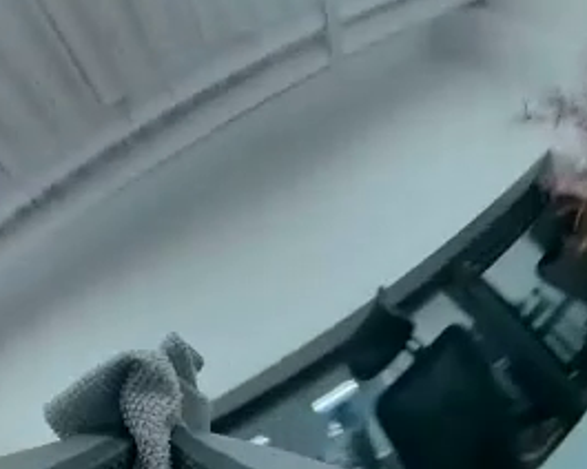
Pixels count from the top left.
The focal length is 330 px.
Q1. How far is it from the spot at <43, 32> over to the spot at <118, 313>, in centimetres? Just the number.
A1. 187

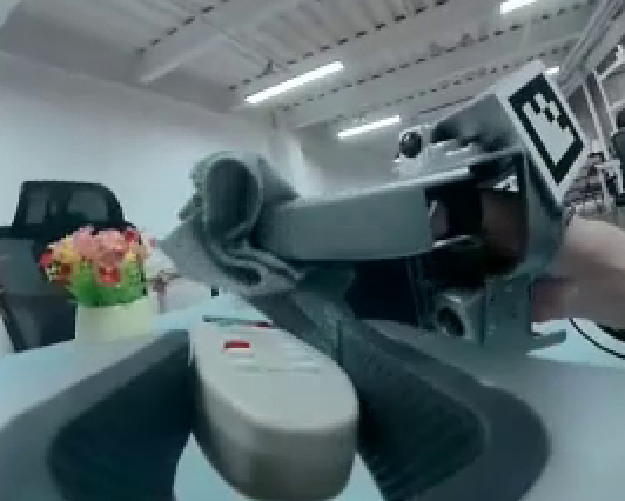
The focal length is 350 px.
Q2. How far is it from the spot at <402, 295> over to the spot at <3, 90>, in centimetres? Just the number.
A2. 369

